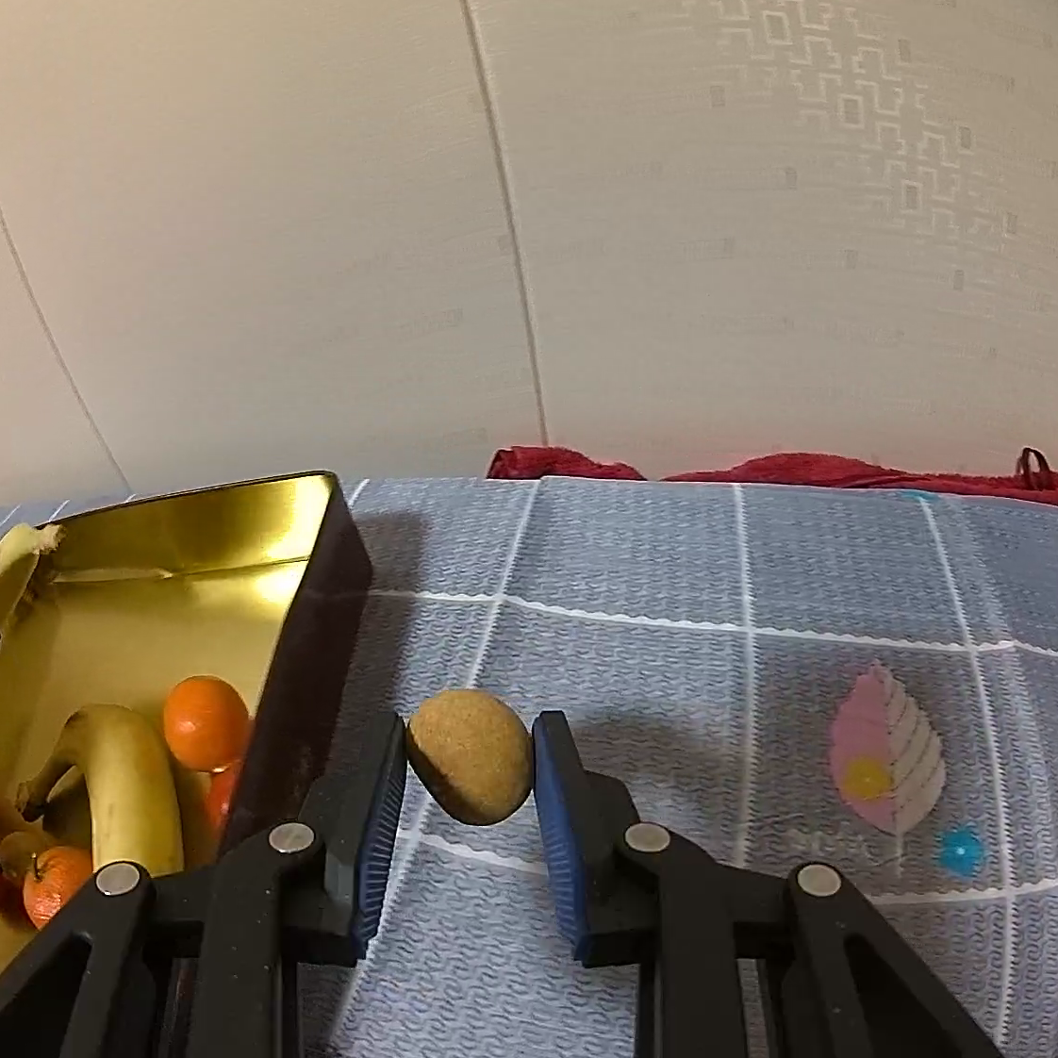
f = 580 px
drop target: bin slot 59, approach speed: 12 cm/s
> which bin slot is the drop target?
The drop target is bin slot 59.
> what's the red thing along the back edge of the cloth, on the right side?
a red fabric, like a towel
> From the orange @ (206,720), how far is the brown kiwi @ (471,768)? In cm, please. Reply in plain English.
Roughly 12.2 cm in a straight line.
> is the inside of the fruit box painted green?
No, the inside of the box is shiny gold.
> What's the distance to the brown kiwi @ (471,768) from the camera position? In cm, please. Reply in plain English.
Approximately 10.7 cm.
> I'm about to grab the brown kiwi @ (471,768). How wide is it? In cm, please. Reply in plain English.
About 2.4 cm, judging by the image.
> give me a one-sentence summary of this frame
A gripper holds a fuzzy brown round item over a grey-blue checked cloth, next to a gold-lined box of fruit.
